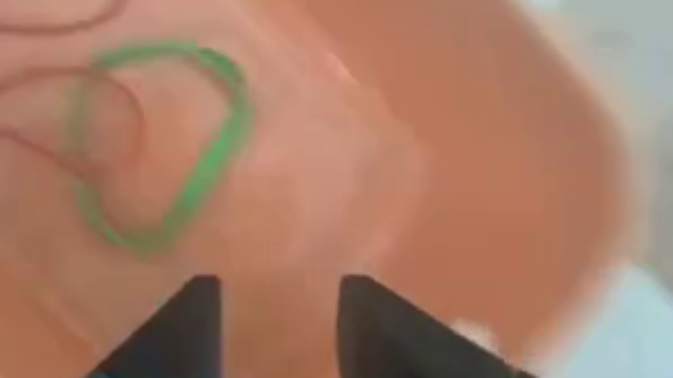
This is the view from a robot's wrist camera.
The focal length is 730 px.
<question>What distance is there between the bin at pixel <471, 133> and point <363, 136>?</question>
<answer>Just about 38 mm.</answer>
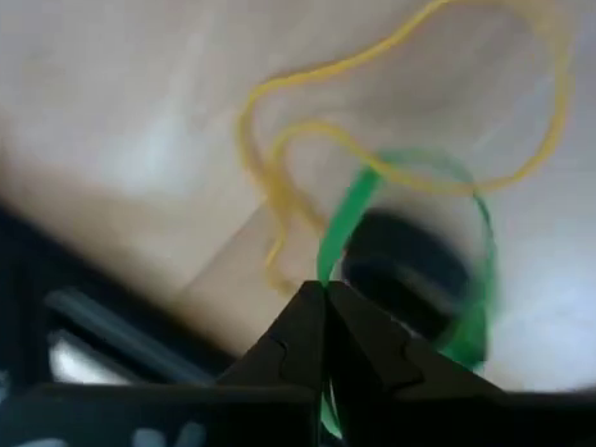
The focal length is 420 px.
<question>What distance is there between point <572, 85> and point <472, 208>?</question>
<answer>Just about 38 mm.</answer>
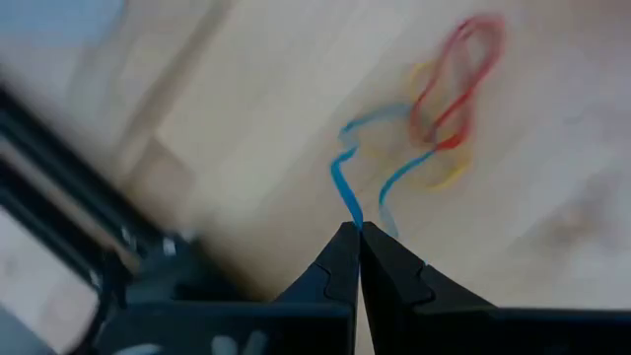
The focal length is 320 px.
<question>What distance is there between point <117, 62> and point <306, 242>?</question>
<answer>Just about 186 mm.</answer>
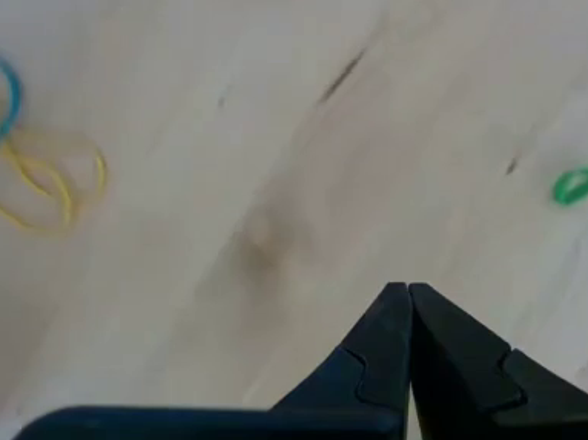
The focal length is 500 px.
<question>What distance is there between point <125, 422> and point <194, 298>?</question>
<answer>Just about 201 mm.</answer>
